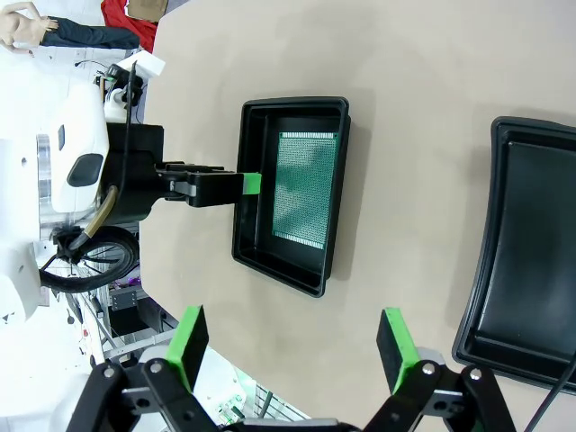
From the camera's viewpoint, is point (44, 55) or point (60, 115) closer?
point (60, 115)

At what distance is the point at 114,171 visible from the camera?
226 mm

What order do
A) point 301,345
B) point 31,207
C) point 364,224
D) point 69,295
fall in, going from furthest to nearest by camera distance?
point 69,295 → point 301,345 → point 364,224 → point 31,207

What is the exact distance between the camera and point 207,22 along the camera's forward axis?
1.411 ft

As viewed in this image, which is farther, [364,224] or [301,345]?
[301,345]

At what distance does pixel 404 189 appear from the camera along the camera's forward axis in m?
0.271

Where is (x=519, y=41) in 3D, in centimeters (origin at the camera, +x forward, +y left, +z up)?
(18.1, -18.8, 14.9)

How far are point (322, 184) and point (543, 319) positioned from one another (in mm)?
245

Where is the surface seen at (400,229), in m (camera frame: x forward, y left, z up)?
(0.278, -0.100, -0.005)

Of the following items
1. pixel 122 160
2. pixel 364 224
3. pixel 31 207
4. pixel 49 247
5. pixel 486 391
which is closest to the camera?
pixel 486 391

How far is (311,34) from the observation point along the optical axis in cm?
31.2

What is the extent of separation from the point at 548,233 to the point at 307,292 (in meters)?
0.230

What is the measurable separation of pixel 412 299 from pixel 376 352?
0.239 ft

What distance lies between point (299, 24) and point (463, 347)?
367 millimetres

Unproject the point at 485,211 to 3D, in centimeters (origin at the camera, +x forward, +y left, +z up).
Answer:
(22.6, -15.9, 1.1)

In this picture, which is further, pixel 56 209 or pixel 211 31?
pixel 211 31

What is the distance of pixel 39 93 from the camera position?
6.833 ft

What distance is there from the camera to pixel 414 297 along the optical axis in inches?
10.77

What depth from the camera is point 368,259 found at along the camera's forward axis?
302 mm

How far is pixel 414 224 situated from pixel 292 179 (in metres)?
0.144

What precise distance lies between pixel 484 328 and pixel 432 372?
192mm

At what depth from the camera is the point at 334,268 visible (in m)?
0.328

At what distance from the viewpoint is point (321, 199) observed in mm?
328
